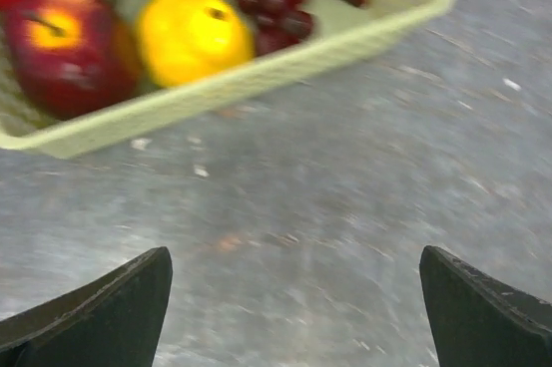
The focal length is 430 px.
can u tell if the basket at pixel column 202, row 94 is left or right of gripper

left

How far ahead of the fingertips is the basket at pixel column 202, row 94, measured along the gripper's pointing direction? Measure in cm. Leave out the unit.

12.9

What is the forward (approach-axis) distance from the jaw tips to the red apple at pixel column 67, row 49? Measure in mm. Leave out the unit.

127

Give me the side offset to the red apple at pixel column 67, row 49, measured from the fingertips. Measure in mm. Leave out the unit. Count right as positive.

-121

